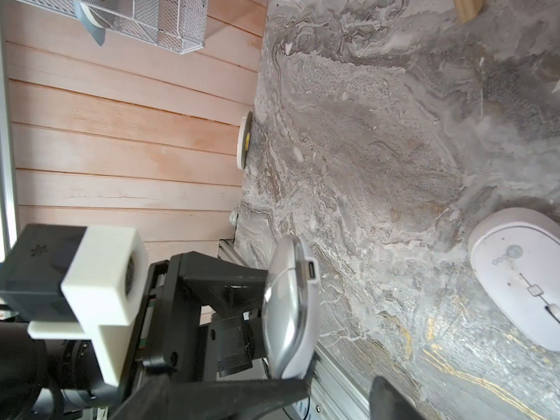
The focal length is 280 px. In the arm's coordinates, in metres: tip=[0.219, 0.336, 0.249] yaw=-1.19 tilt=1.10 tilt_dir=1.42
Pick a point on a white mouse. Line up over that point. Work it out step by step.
White mouse: pixel (541, 280)
Going straight down, the gripper lands at: (523, 307)
Gap right in the picture ≈ 0.010 m
Gap up in the picture ≈ 0.021 m
Picture right, in the arm's axes = (cos(yaw), sin(yaw)) = (cos(-1.19), sin(-1.19)) = (0.372, -0.928)
Picture up, in the arm's axes = (-sin(yaw), cos(yaw)) = (0.928, 0.372)
Move = gap right × picture right + gap up × picture up = 0.010 × (0.372, -0.928) + 0.021 × (0.928, 0.372) = (0.023, -0.001) m
Goal = tip + move = (0.219, 0.336) + (0.023, -0.001) = (0.242, 0.335) m
Distance to move = √(0.023² + (-0.001)²) = 0.023 m
Lined up before moving (within 0.02 m)? 0.023 ≥ 0.02, so no
